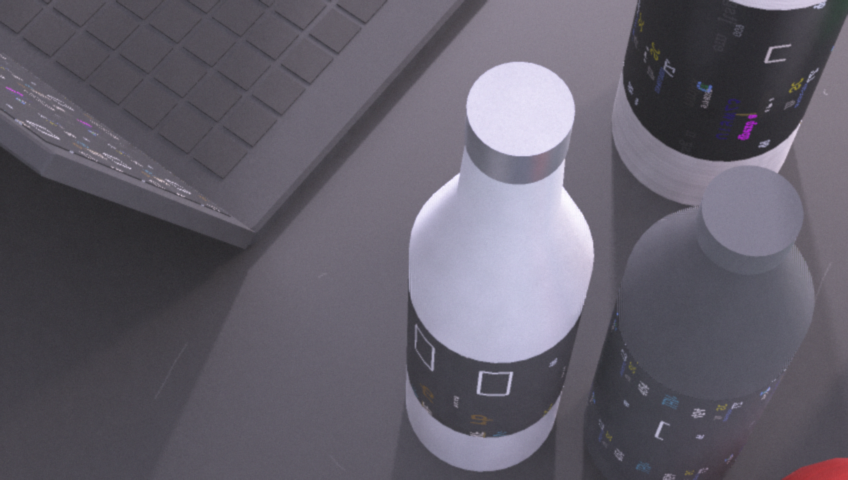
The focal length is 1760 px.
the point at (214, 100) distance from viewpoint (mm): 737
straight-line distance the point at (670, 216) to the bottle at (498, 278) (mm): 71
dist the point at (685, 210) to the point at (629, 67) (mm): 137
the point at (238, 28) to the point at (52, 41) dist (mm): 79
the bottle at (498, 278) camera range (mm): 540
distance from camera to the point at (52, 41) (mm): 748
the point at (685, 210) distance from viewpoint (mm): 573
